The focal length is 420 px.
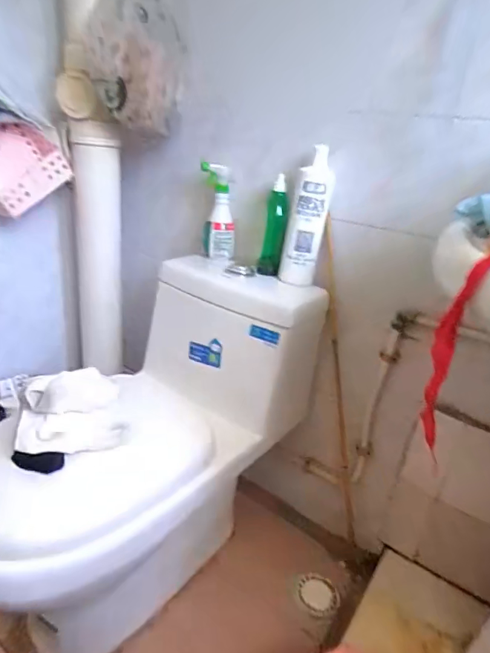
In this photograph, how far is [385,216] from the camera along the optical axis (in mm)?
957

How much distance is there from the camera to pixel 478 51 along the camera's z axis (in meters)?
0.667

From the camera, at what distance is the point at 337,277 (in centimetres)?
91.6

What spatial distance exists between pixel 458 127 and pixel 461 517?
75.6cm

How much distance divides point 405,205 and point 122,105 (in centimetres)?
62.5

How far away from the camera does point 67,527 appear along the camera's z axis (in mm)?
613

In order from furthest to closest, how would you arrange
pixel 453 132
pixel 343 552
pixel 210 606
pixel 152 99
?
pixel 343 552 > pixel 210 606 > pixel 152 99 > pixel 453 132

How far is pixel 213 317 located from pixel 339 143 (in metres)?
0.426

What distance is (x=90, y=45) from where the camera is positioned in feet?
2.601

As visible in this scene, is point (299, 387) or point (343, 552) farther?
point (343, 552)

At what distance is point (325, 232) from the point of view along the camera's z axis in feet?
2.733

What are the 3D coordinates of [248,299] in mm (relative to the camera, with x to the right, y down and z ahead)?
(7, -54, 860)

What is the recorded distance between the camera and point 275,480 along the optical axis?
111.4 centimetres

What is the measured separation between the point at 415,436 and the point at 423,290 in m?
0.316

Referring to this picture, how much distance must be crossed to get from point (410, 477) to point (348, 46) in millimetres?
889

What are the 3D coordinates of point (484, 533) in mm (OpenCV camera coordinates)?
(481, 415, 852)

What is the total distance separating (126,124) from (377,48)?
1.759 feet

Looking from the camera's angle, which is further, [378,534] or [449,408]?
[378,534]

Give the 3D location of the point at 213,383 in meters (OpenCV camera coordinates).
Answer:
(-0.064, 0.118, 0.878)

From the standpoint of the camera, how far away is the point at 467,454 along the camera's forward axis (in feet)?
2.763

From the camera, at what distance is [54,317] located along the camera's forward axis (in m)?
1.251

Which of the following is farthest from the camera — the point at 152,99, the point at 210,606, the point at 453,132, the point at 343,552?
the point at 343,552

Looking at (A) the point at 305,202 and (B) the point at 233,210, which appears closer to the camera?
(A) the point at 305,202
